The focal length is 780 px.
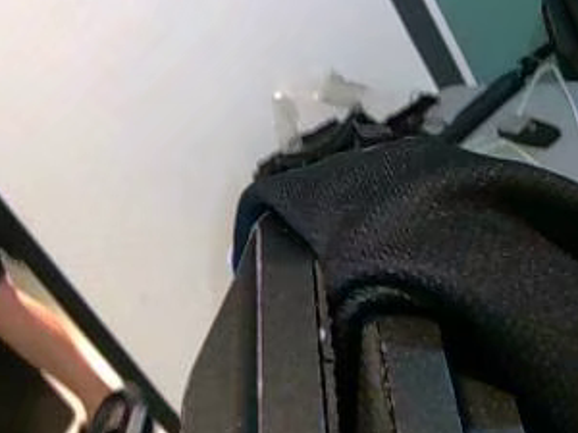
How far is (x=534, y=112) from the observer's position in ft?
4.015

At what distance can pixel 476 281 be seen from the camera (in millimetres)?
83

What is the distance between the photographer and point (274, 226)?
93 mm

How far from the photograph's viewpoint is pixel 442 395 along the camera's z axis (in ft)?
0.245

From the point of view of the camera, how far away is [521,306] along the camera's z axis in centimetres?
8.3

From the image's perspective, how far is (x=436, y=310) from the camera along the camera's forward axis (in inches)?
3.25

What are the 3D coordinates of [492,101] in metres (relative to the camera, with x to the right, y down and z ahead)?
(0.335, -0.192, 1.264)

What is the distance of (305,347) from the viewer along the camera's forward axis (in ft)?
0.255

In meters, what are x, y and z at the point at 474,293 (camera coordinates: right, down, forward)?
(0.019, 0.008, 0.082)

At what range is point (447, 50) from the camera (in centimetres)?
146.6

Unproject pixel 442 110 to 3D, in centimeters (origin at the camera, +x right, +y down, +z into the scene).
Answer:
(28.0, -19.5, 139.8)

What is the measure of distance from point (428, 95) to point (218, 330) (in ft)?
4.684

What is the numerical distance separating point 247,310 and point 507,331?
0.027m

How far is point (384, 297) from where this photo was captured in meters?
0.083
